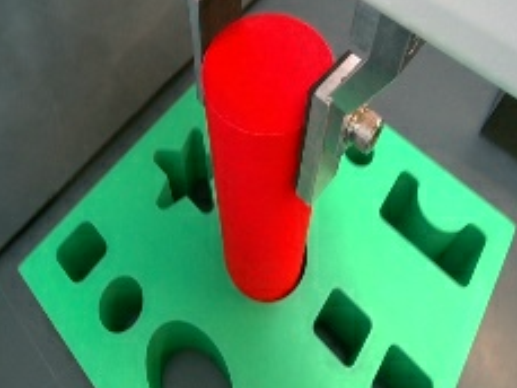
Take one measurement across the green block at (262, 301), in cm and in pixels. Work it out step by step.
Actual size ≈ 25.1 cm
Endpoints: (59, 225), (458, 376)
Size in the image = √((458 − 59)² + (376 − 225)²) = 427 px
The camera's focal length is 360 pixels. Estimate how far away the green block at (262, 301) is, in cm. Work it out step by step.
Distance = focal length × actual size ÷ size in the image = 360 × 25.1 ÷ 427 = 21.2 cm
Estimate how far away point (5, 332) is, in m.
0.255
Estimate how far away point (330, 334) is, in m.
0.251
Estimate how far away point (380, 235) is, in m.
0.229
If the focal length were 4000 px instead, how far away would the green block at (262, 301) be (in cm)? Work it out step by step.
Distance = focal length × actual size ÷ size in the image = 4000 × 25.1 ÷ 427 = 235.1 cm
